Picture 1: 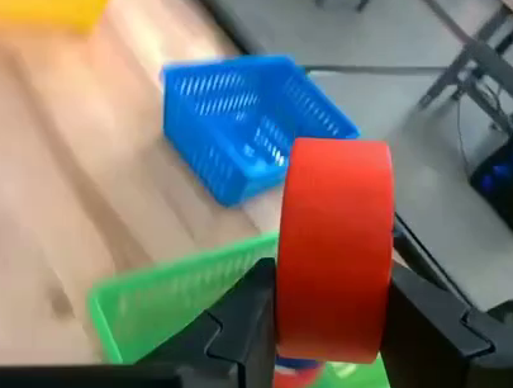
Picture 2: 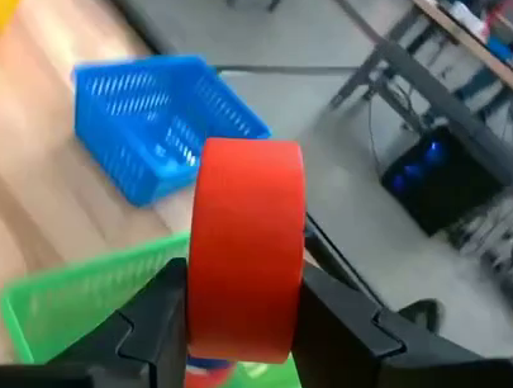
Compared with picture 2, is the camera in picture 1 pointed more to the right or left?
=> left
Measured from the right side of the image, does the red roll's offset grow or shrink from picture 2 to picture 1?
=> shrink
